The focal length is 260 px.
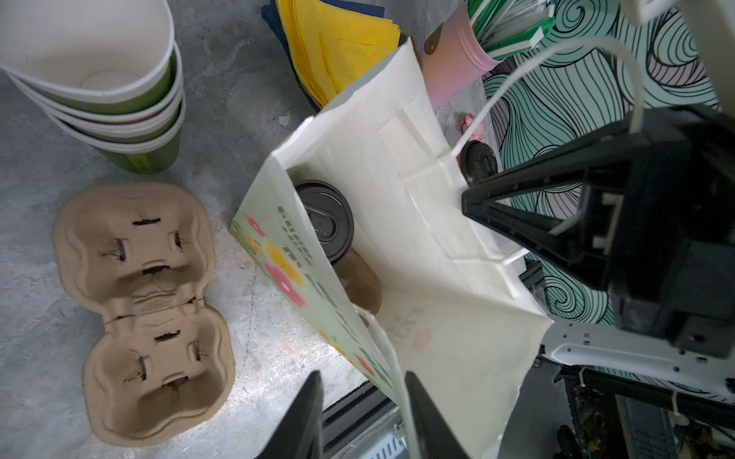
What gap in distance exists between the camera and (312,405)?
0.245ft

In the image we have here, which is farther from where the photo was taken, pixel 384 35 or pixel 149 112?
pixel 384 35

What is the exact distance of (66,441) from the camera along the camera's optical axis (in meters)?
0.239

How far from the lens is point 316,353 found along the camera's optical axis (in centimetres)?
37.1

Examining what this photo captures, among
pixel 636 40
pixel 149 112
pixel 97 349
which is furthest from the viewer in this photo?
pixel 636 40

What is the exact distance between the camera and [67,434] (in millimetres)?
240

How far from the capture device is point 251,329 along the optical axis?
0.330 metres

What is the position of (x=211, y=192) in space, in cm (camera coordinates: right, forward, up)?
(-18.8, 32.3, 5.1)

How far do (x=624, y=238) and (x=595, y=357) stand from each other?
13.97 inches

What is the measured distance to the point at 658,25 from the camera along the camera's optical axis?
0.477 metres

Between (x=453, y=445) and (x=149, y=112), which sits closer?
(x=453, y=445)

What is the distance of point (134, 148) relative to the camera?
0.657ft

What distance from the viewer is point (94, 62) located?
20.2 centimetres

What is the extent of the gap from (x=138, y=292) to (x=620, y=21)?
88.8 centimetres

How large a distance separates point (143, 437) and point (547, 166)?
14.25 inches

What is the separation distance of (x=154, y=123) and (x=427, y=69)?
0.436 metres

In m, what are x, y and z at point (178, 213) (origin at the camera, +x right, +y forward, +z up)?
(-0.187, 0.263, 0.022)

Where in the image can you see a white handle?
(391, 358)
